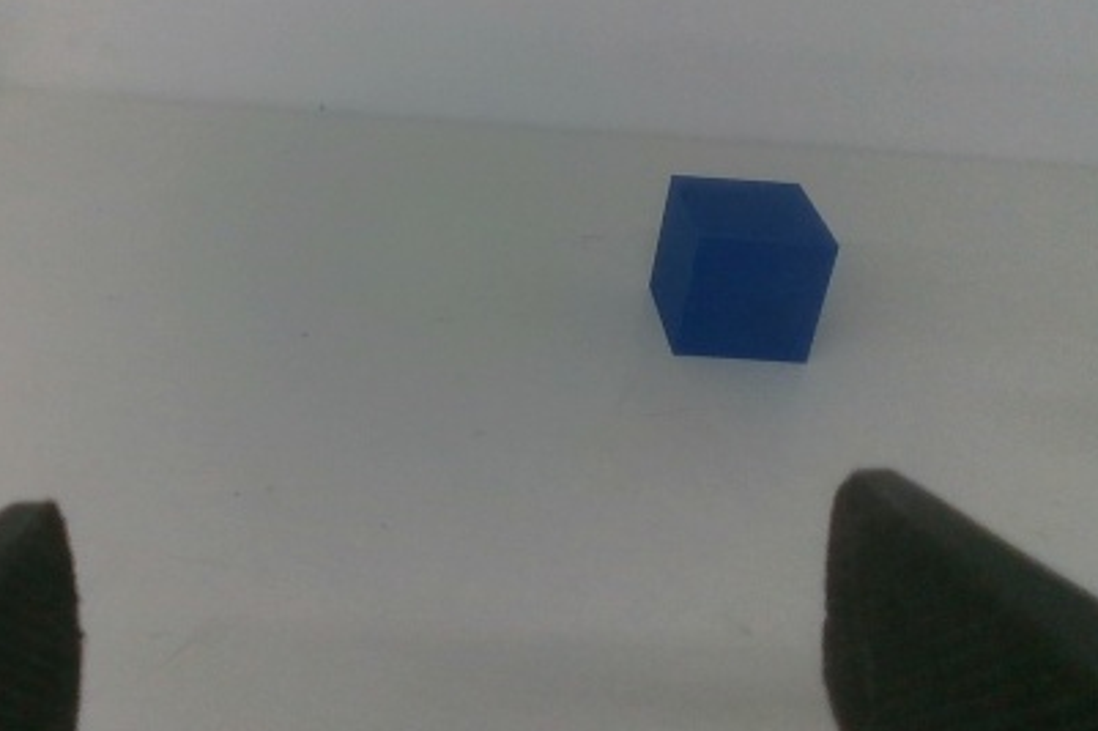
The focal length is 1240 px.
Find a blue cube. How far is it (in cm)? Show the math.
Pixel: (746, 245)
Edge pixels: (738, 358), (750, 181)
Span in the image = √((750 − 738)² + (358 − 181)²) = 177 px
Actual span ≈ 6.8 cm
Distance = focal length × actual span ÷ span in the image = 1240 × 6.8 ÷ 177 = 47.6 cm
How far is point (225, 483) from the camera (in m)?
0.386
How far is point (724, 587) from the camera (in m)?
0.357
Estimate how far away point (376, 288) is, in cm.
49.6
